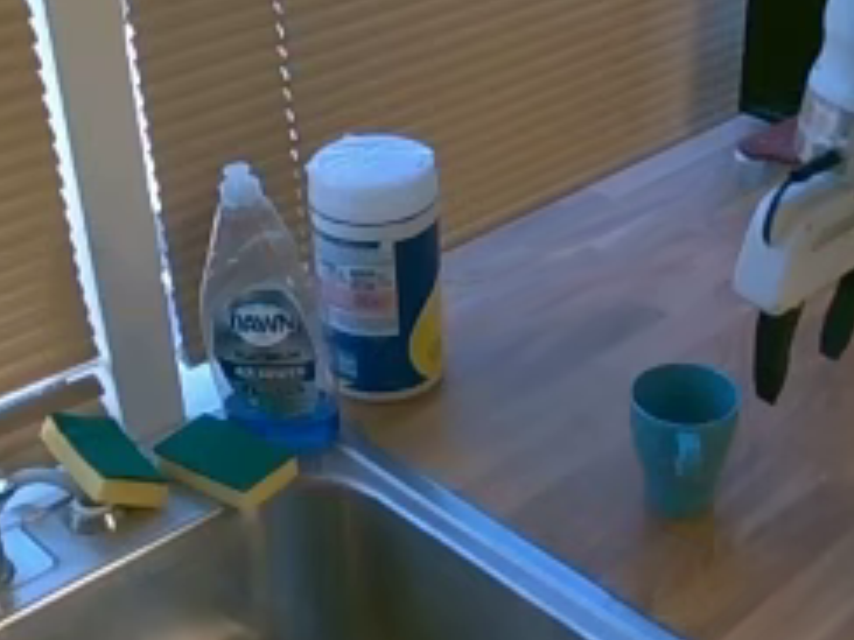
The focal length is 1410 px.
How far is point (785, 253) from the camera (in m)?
0.864
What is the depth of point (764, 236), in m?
0.865
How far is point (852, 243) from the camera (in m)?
0.927
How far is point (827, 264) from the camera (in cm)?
91.3
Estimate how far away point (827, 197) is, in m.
0.871
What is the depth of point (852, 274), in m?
1.001
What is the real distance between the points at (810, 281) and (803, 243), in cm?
4.4
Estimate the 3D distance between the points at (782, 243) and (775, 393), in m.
0.147
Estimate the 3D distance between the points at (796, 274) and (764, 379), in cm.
11.4
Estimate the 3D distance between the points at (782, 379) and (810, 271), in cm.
10.0
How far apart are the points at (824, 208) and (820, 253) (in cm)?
3.9
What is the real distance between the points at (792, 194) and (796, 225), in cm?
2.0
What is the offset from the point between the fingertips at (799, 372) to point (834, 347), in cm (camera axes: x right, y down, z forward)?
3.0, -1.7, 2.1
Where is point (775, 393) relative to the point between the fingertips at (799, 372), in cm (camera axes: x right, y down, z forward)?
-2.6, 1.3, -4.1
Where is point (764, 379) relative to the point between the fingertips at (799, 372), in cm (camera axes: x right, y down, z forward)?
-3.3, 0.3, -4.1
